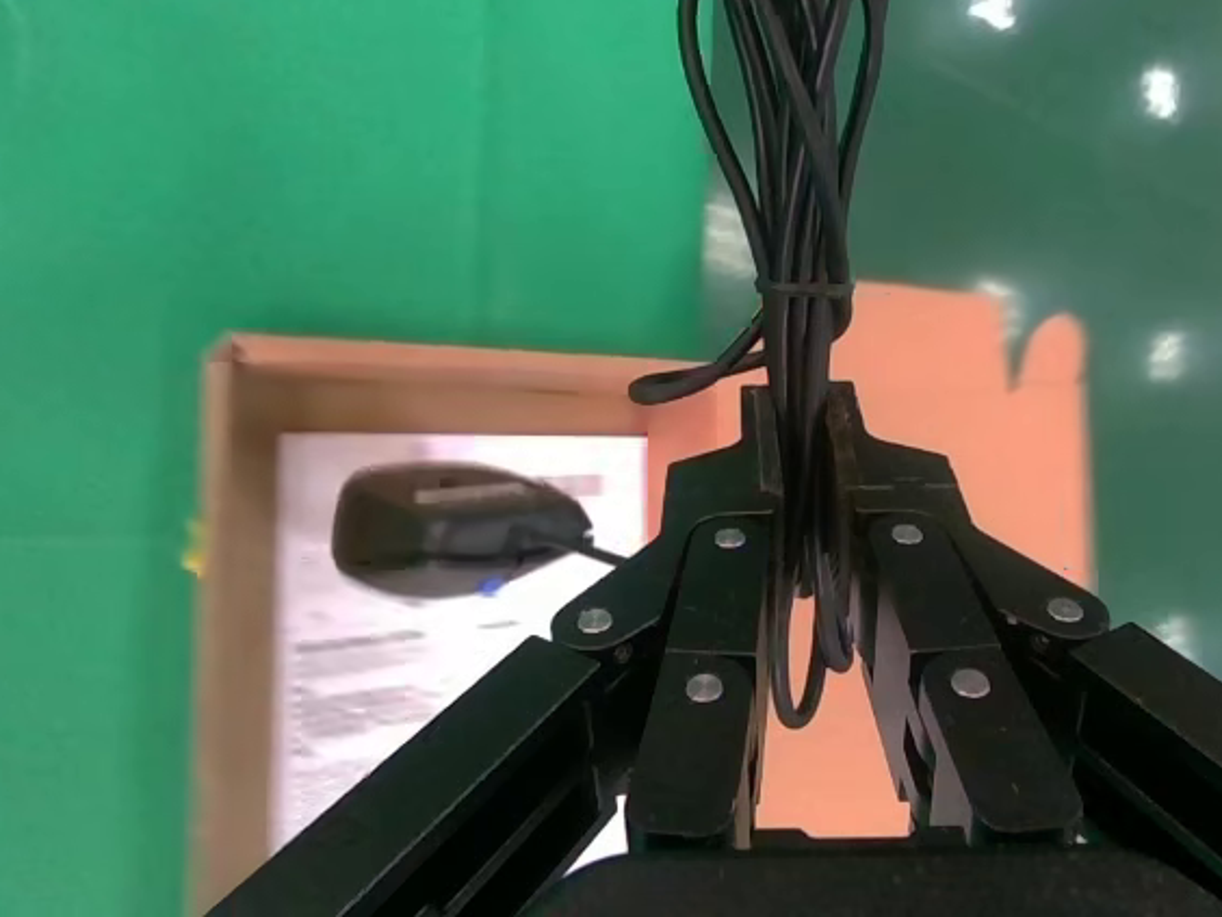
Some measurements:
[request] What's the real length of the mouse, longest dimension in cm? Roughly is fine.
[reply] 10
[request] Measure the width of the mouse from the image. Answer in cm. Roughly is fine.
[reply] 5
